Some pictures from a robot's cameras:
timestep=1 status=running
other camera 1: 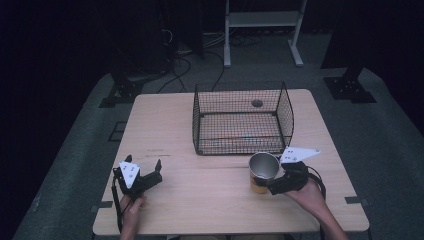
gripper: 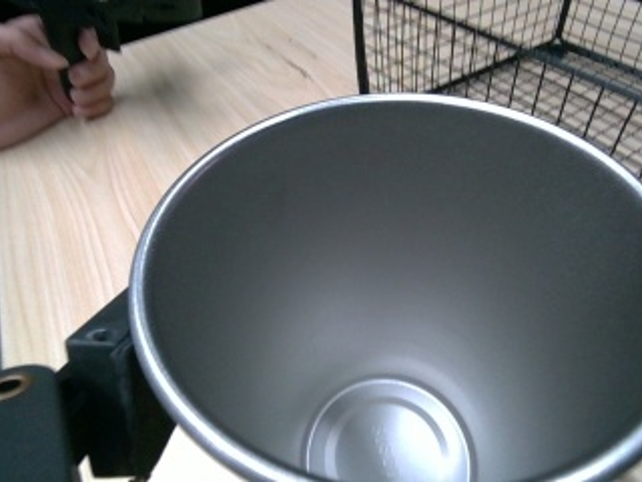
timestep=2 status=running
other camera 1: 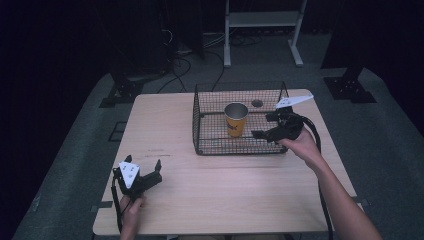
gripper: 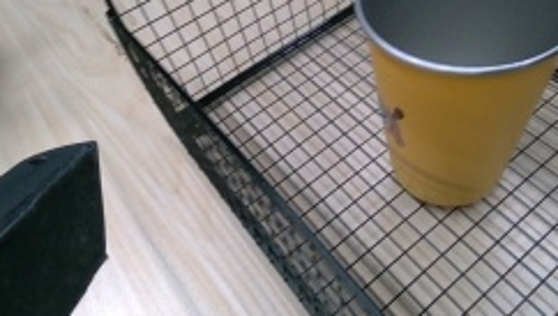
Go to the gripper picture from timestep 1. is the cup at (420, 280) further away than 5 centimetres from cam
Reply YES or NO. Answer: YES
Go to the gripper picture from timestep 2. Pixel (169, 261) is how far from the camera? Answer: 28.3 centimetres
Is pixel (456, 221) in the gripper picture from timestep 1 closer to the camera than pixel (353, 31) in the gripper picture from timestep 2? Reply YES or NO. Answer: YES
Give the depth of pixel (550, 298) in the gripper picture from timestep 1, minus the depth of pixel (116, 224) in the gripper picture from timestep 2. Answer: -21.7 centimetres
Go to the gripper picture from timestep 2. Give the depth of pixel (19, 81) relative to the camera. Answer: 39.9 centimetres
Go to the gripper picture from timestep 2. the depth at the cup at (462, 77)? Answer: 16.7 centimetres
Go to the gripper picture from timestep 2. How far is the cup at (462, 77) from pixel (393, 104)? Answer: 4.4 centimetres
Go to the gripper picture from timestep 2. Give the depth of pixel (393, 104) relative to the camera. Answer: 20.9 centimetres
